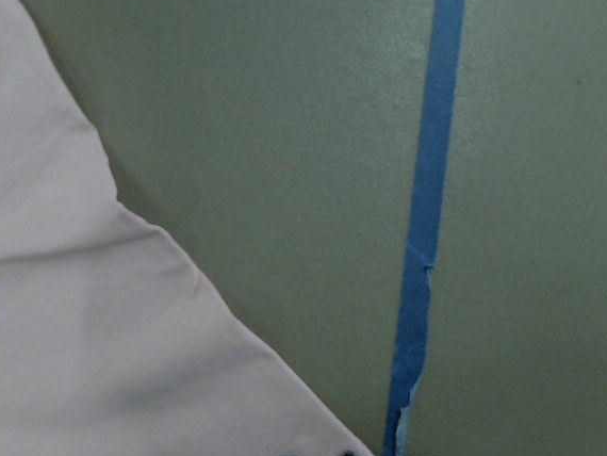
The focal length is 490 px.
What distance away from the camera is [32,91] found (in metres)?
0.167

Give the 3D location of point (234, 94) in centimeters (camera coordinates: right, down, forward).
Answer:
(-2.3, -4.5, 16.5)

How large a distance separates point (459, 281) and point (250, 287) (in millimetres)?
67

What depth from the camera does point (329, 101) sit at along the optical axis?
0.164m

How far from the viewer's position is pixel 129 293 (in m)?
0.160

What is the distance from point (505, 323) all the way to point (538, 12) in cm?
10.6

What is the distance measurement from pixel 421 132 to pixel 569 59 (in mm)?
57

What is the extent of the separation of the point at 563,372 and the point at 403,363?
0.051 meters

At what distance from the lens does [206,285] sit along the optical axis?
159 millimetres

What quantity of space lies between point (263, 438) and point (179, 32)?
136 mm

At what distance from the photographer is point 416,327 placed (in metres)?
0.157

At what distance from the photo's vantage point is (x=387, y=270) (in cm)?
15.9

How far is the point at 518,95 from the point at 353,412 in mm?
117

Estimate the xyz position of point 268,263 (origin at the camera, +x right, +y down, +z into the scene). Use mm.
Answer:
(-11, 12, 160)

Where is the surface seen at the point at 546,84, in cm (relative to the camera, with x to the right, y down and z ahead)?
(8.2, -4.8, 16.3)

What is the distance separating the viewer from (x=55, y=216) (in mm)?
162

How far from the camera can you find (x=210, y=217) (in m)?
0.162

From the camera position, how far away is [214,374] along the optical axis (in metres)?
0.157
